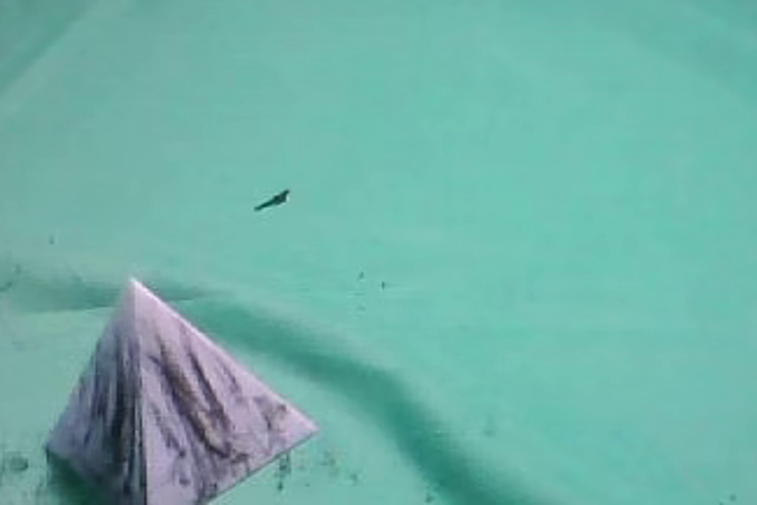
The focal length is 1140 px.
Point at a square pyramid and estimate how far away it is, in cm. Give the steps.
Location: (171, 410)
Edge pixels: (100, 502), (225, 351)
Span in pixels = sqrt((225 - 100)**2 + (502 - 351)**2) = 196 px
Physical span ~ 5.6 cm
Distance from the camera = focal length * physical span / span in pixels = 1140 * 5.6 / 196 = 32.6 cm
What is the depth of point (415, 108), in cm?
53.7
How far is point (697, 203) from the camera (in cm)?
45.7
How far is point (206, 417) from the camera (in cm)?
33.4
